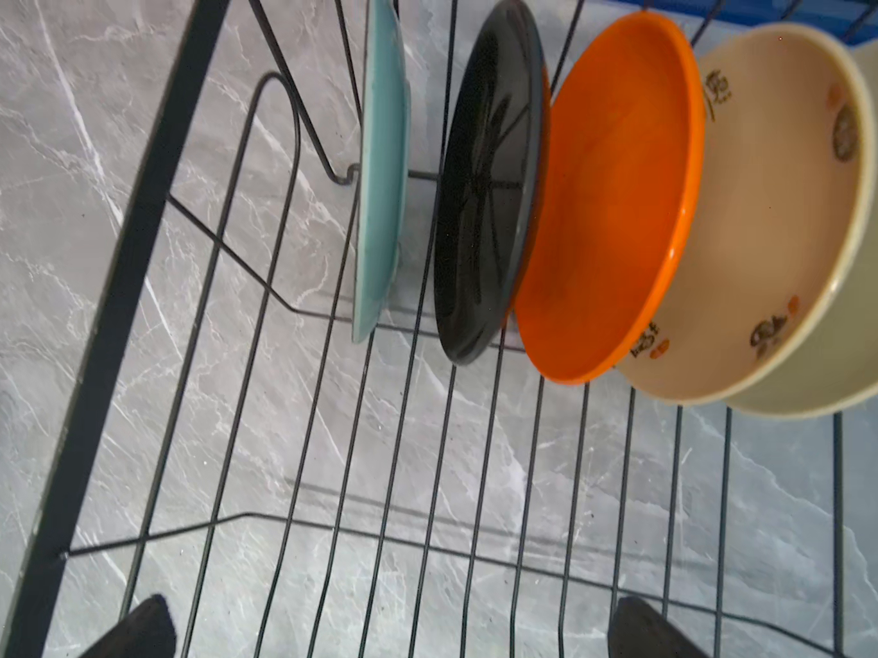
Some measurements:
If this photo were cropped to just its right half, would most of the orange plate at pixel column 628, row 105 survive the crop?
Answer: Yes
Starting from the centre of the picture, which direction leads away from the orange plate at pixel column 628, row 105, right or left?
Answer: Left
